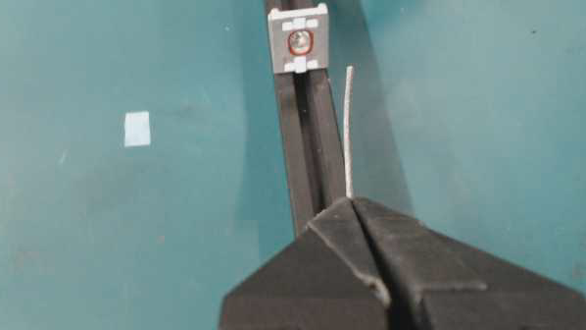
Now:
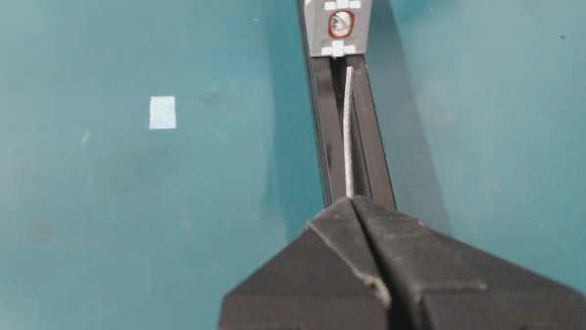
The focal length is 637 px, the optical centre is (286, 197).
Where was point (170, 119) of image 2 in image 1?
[145, 135]
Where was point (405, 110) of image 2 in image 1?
[375, 116]
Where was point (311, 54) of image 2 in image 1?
[274, 71]
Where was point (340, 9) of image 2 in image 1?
[298, 29]
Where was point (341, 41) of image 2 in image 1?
[303, 58]
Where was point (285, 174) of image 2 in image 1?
[257, 186]
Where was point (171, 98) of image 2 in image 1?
[146, 114]
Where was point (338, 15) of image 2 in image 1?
[297, 34]
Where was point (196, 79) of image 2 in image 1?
[169, 93]
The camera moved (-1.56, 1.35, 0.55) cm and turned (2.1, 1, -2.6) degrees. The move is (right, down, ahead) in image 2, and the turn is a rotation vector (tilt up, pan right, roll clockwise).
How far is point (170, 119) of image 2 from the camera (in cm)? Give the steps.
Same point in image 1: (145, 135)
Lens distortion: small
Corrected for the turn = (145, 135) rotated by (-2.1, -1, 2.6) degrees = (136, 152)
Disparity in x = 136 − 170 = -34 px
Pixels from centre = 136 − 286 = -150 px
Depth = (focal length × move right − pixels from centre × move ahead) / disparity = (637 × (-1.56) − (-150) × 0.55) / (-34) = (-993.72 − (-82.5)) / (-34) = -911.22 / (-34) = 26.8 cm
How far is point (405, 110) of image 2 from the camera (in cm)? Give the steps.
Same point in image 1: (375, 116)
Lens distortion: small
Corrected for the turn = (375, 116) rotated by (-2.1, -1, 2.6) degrees = (366, 144)
Disparity in x = 366 − 405 = -39 px
Pixels from centre = 366 − 286 = 80 px
Depth = (focal length × move right − pixels from centre × move ahead) / disparity = (637 × (-1.56) − 80 × 0.55) / (-39) = (-993.72 − 44) / (-39) = -1037.72 / (-39) = 26.6 cm
